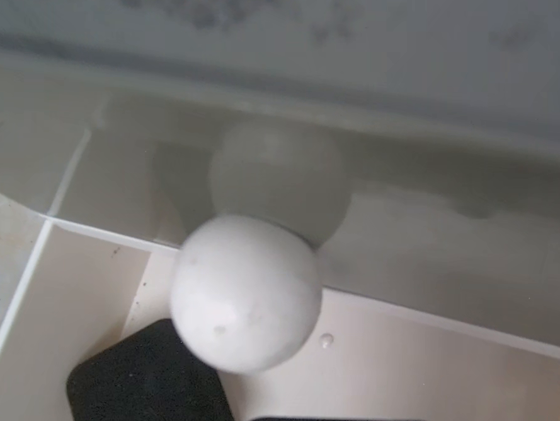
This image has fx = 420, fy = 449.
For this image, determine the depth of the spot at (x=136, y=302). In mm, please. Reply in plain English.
The spot at (x=136, y=302) is at a depth of 192 millimetres.

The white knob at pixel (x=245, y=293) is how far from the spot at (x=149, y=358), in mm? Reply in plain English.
The 3D distance between the spot at (x=149, y=358) and the white knob at pixel (x=245, y=293) comes to 108 millimetres.

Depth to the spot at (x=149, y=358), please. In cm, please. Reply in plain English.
In camera coordinates, the spot at (x=149, y=358) has a depth of 16.4 centimetres.

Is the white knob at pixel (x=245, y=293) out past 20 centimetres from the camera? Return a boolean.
false

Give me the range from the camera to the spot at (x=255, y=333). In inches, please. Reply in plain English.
The distance from the camera to the spot at (x=255, y=333) is 2.9 inches.

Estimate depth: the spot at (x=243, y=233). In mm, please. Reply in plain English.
From the lens, the spot at (x=243, y=233) is about 78 millimetres away.

